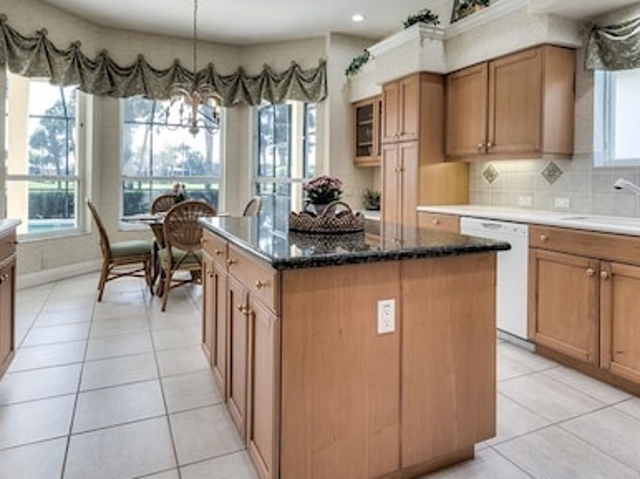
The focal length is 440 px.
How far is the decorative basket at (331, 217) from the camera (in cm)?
210.2
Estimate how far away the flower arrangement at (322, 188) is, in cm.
229.9
